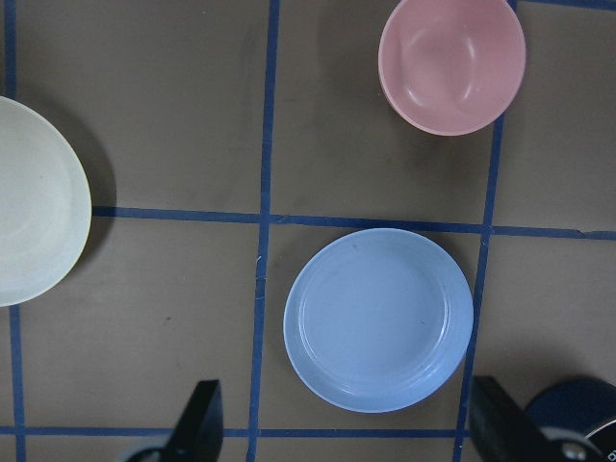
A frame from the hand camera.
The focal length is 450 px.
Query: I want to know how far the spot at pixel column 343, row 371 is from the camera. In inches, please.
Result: 19.3 in
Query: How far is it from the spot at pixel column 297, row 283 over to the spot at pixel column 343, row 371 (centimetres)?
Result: 11.4 cm
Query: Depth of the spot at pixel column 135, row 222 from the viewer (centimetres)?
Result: 45.2 cm
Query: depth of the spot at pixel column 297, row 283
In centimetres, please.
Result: 46.1 cm
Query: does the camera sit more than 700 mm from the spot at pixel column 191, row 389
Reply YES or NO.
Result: NO
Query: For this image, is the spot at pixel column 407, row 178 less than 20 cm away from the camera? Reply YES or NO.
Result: NO
